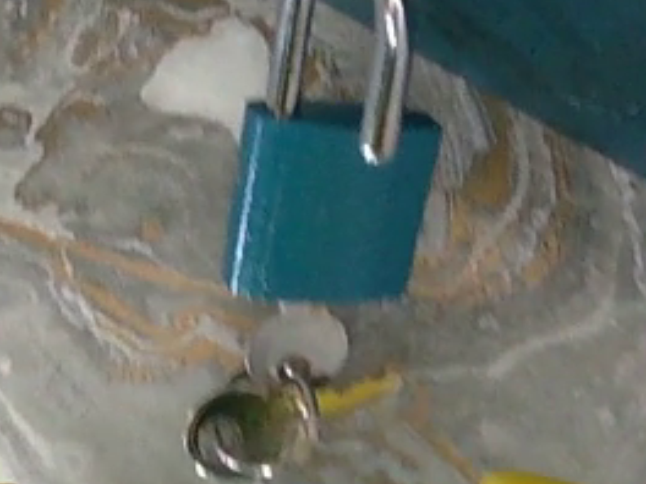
Operator: What is the depth value of the key? Use millimeters. Answer in JSON.
Robot: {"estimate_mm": 136}
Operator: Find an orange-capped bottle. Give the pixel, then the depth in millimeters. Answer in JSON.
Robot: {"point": null, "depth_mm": null}
